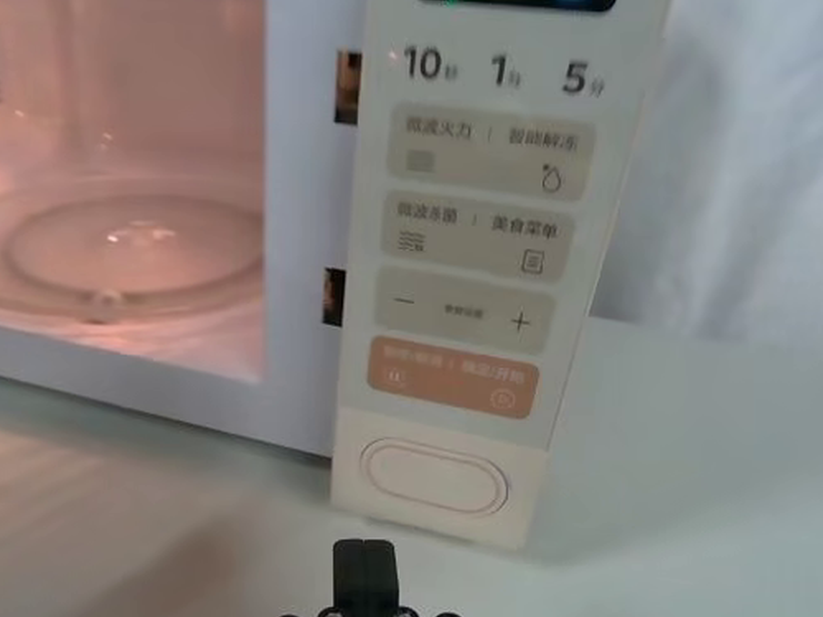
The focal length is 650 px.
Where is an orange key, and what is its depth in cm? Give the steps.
Position in the image: (454, 378)
Edge pixels: (370, 359), (533, 394)
Span in the image = √((533 − 370)² + (394 − 359)²) = 167 px
Physical span ≈ 5.8 cm
Distance from the camera = focal length × physical span / span in the image = 650 × 5.8 / 167 = 22.6 cm
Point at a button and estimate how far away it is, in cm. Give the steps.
Position in the image: (434, 477)
Edge pixels: (361, 460), (507, 494)
Span in the image = √((507 − 361)² + (494 − 460)²) = 150 px
Physical span ≈ 5.8 cm
Distance from the camera = focal length × physical span / span in the image = 650 × 5.8 / 150 = 25.1 cm
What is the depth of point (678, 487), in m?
0.322
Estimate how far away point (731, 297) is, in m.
0.523
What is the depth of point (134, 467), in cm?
30.9
